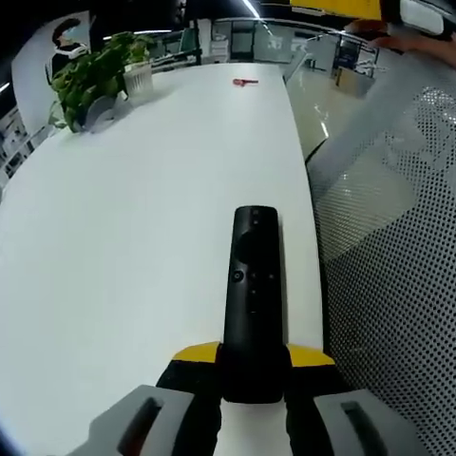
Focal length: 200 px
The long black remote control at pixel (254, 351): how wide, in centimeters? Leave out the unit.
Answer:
3.6
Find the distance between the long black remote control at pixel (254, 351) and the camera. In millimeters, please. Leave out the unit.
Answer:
103
